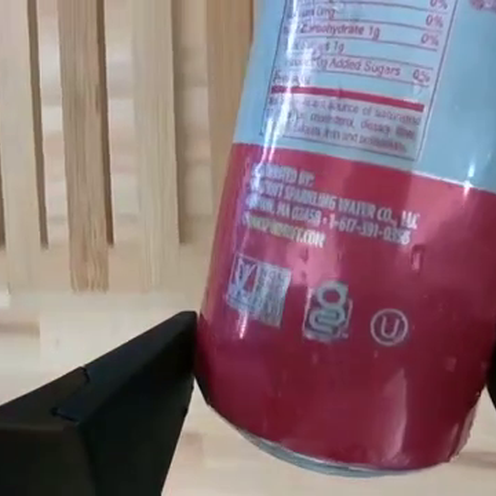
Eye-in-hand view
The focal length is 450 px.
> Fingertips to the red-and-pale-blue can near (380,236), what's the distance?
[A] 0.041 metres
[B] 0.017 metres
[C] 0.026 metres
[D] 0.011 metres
[A]
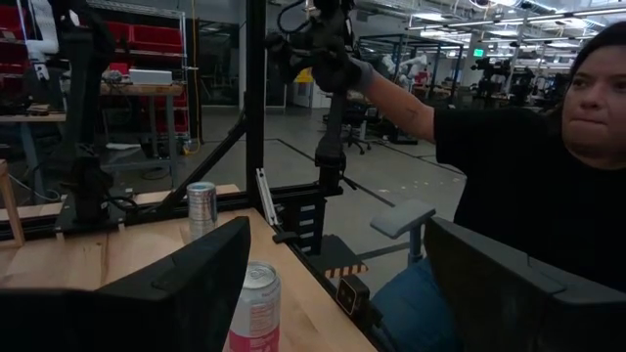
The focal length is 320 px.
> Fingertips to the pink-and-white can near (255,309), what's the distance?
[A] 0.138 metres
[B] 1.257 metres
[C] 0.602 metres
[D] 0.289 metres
[D]
